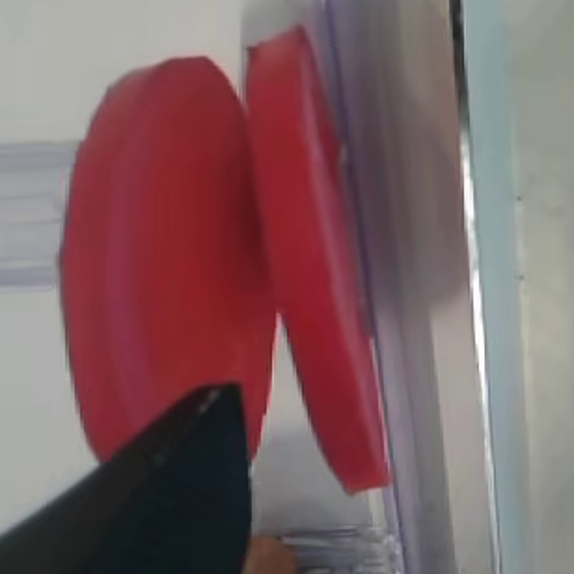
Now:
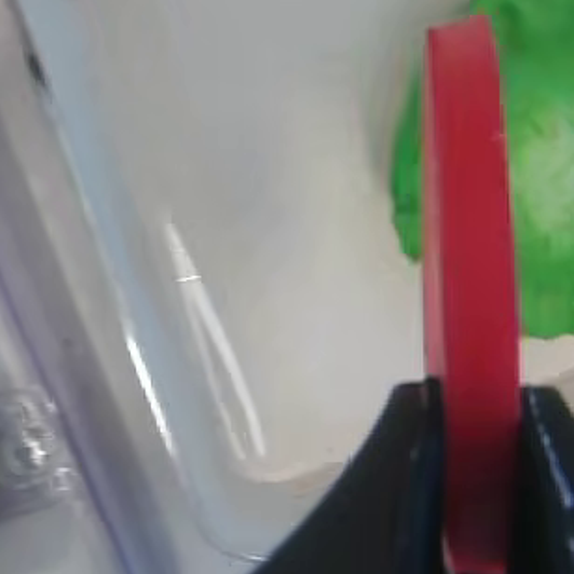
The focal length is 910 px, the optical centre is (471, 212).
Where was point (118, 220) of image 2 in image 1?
[505, 409]
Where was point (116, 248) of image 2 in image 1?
[496, 434]
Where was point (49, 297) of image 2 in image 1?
[425, 462]
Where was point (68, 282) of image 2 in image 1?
[444, 453]
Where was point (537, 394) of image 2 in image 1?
on the gripper
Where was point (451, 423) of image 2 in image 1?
on the gripper
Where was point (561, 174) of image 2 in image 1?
out of view
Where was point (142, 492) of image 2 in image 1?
out of view
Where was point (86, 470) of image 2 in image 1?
out of view
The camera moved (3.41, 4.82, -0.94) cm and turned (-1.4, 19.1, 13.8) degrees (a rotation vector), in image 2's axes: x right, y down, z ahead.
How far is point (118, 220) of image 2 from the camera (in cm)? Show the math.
Match in image 1: (505, 409)
Lens distortion: small
Corrected for the turn = (505, 409) rotated by (1.4, -19.1, -13.8) degrees = (243, 416)
Shift in y = 416 - 220 = 196 px
Pixels from centre = 416 - 212 = 204 px
Depth = (focal length * move down - pixels from centre * move ahead) / shift = (910 * 4.82 - 204 * (-0.94)) / 196 = (4386.2 - (-191.76)) / 196 = 4577.96 / 196 = 23.4 cm
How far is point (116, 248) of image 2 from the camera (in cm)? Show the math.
Match in image 1: (496, 434)
Lens distortion: small
Corrected for the turn = (496, 434) rotated by (1.4, -19.1, -13.8) degrees = (240, 443)
Shift in y = 443 - 248 = 195 px
Pixels from centre = 443 - 212 = 231 px
Depth = (focal length * move down - pixels from centre * move ahead) / shift = (910 * 4.82 - 231 * (-0.94)) / 195 = (4386.2 - (-217.14)) / 195 = 4603.34 / 195 = 23.6 cm
